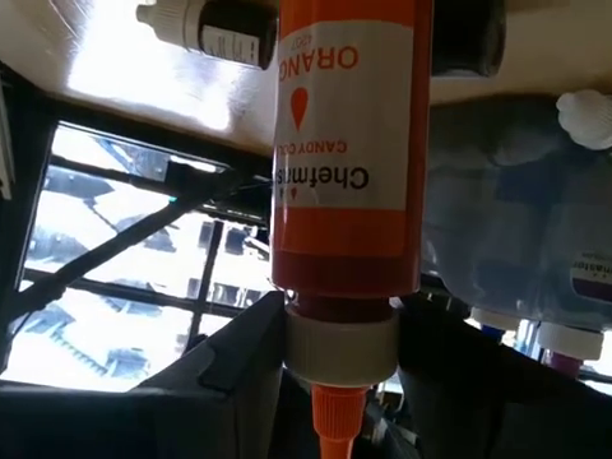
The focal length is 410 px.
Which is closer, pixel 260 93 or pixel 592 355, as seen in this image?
pixel 592 355

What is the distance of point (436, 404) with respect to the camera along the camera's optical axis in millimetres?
83

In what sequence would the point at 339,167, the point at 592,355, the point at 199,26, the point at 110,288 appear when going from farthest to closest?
the point at 110,288 > the point at 592,355 > the point at 199,26 > the point at 339,167

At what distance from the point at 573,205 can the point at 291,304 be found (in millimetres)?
131

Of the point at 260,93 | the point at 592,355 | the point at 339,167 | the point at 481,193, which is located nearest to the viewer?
the point at 339,167

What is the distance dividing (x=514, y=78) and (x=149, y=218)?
41.8 cm

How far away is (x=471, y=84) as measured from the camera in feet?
0.541

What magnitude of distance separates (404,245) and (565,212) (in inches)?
4.36

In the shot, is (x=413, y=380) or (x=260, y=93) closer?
(x=413, y=380)

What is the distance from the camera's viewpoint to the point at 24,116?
0.435 meters

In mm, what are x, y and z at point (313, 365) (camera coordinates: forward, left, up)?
(89, -2, -29)

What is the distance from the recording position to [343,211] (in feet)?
0.276

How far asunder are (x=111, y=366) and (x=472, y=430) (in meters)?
3.469

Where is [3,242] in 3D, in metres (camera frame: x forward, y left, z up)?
(0.440, 0.328, -0.015)

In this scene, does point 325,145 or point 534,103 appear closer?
point 325,145

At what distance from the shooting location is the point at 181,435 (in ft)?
0.132

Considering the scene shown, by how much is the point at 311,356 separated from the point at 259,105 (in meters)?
0.217

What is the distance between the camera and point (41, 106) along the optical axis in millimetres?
438

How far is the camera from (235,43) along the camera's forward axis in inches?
5.70

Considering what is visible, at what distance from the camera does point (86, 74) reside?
306 mm

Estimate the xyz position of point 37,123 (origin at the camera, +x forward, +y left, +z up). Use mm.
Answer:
(444, 292, 116)

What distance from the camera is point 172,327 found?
3165 mm

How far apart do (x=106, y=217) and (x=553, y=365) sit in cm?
309.7
